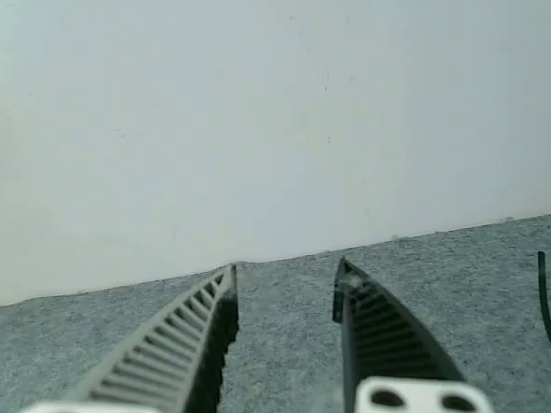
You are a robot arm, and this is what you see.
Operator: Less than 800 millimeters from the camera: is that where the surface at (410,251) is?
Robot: yes
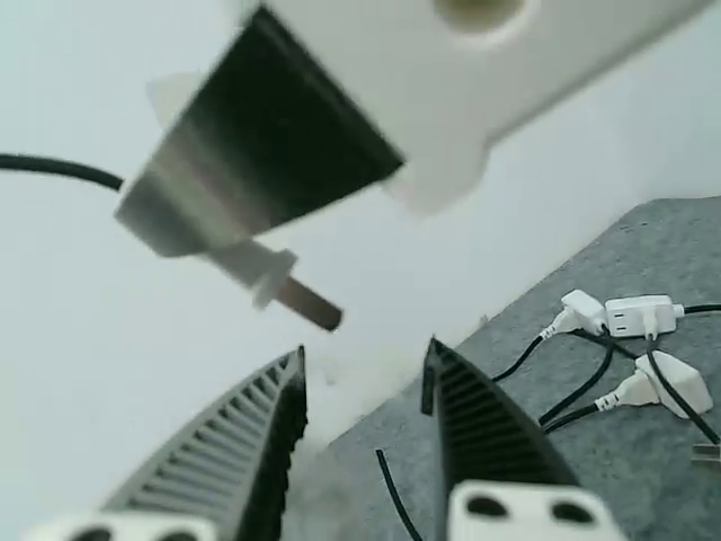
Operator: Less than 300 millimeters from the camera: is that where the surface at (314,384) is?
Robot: no
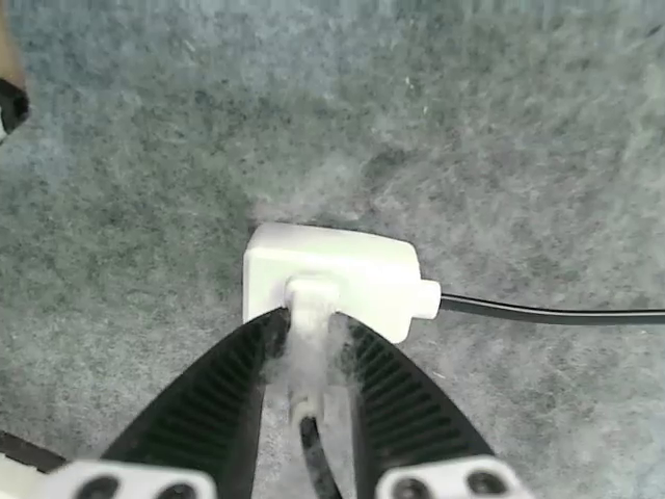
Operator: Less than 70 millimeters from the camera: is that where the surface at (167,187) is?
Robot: no
